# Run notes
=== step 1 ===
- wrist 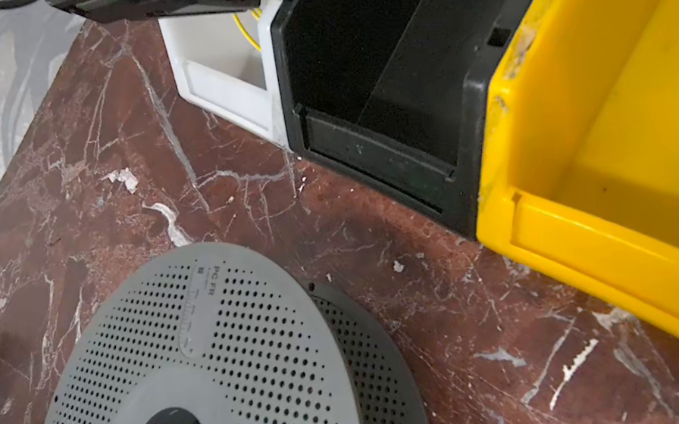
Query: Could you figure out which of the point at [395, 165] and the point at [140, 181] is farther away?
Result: the point at [140, 181]
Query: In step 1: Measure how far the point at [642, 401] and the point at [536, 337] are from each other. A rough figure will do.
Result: 4 cm
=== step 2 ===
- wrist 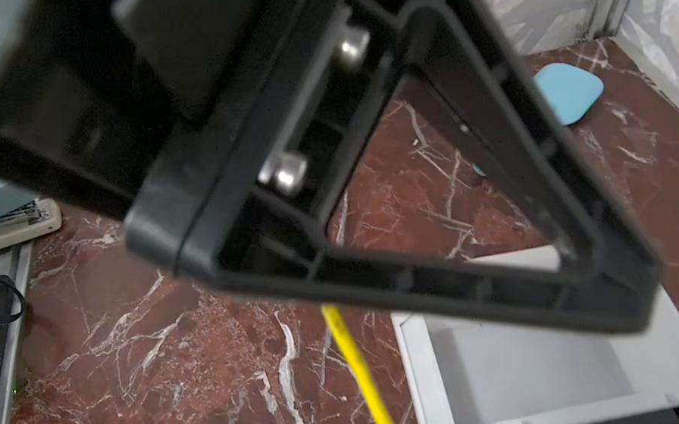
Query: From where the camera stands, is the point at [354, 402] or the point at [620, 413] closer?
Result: the point at [620, 413]
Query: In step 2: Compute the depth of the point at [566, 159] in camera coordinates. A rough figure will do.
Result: 9 cm
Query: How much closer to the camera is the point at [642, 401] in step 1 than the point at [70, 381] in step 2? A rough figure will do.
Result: 23 cm
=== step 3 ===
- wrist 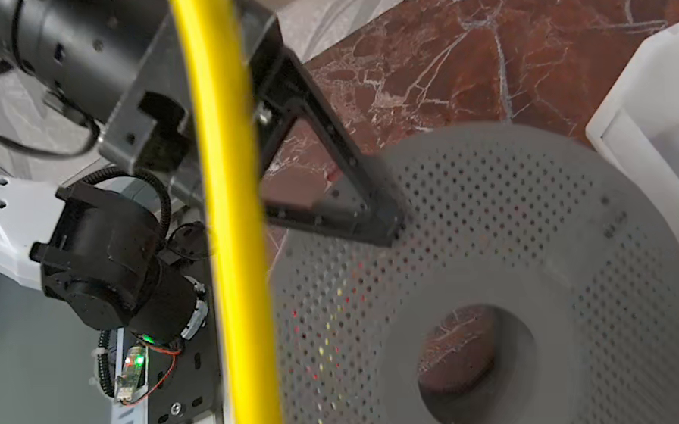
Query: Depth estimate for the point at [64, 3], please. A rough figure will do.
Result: 18 cm
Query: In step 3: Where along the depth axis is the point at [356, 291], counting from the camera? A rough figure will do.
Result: 21 cm
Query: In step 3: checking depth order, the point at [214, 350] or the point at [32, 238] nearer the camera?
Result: the point at [32, 238]
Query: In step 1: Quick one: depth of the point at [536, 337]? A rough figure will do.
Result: 22 cm
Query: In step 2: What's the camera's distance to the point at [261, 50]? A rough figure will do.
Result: 8 cm
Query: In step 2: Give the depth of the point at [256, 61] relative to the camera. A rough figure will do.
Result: 8 cm
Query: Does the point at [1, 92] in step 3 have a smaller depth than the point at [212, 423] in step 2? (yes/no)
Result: no
